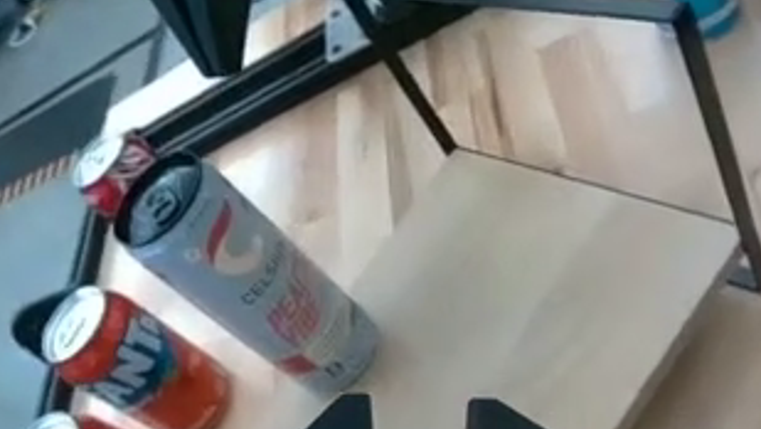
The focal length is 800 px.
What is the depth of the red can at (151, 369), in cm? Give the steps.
Real size ≈ 13.1 cm
Edge pixels: (53, 316), (224, 409)
Size in the image = √((224 − 53)² + (409 − 316)²) = 195 px
Depth = focal length × real size / size in the image = 800 × 13.1 / 195 = 53.7 cm
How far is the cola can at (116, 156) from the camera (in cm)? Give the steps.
Real size ≈ 6.2 cm
Edge pixels: (86, 197), (135, 132)
Size in the image = √((135 − 86)² + (197 − 132)²) = 81 px
Depth = focal length × real size / size in the image = 800 × 6.2 / 81 = 61.2 cm
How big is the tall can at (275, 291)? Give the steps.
Real size ≈ 15.7 cm
Edge pixels: (137, 185), (367, 362)
Size in the image = √((367 − 137)² + (362 − 185)²) = 290 px
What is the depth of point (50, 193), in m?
2.897
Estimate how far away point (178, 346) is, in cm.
53.7
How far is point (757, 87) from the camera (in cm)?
46.5
